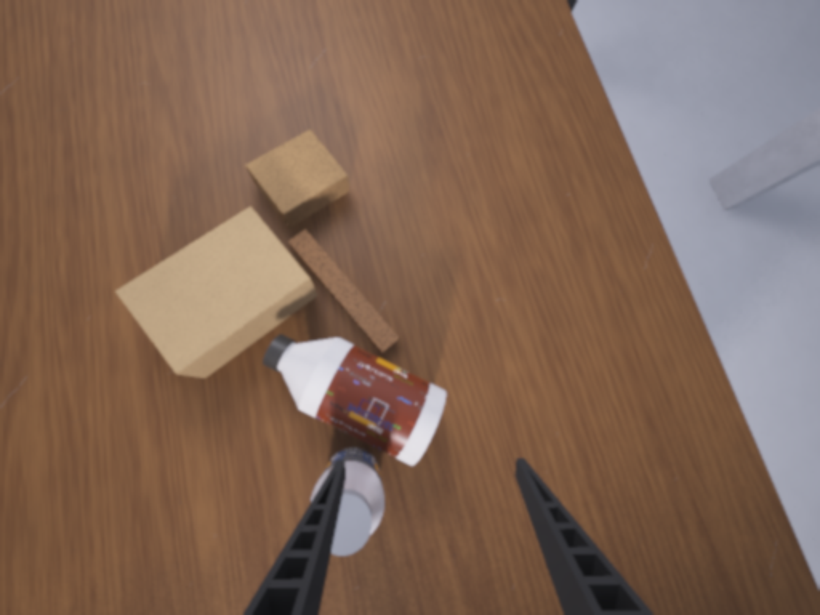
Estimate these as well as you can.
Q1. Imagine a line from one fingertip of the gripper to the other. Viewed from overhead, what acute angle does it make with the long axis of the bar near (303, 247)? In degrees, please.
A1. 49°

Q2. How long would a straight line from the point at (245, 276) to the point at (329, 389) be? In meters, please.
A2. 0.120 m

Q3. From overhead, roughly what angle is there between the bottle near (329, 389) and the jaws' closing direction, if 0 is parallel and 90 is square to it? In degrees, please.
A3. 26°

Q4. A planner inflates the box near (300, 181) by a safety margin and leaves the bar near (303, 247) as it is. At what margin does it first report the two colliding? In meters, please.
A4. 0.015 m

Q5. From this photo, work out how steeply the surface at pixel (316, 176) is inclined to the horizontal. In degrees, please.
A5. 0°

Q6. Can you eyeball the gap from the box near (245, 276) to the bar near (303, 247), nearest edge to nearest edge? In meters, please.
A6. 0.010 m

